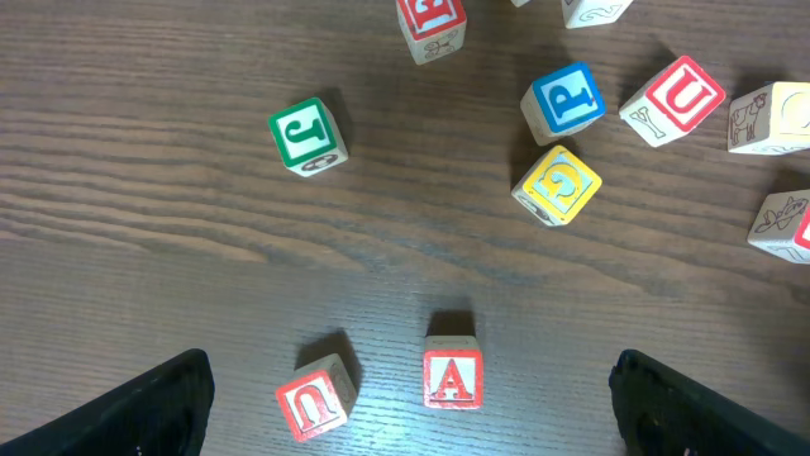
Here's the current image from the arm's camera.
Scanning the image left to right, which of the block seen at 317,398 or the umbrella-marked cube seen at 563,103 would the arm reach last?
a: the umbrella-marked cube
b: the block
a
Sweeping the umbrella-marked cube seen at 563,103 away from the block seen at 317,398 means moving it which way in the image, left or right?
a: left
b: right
b
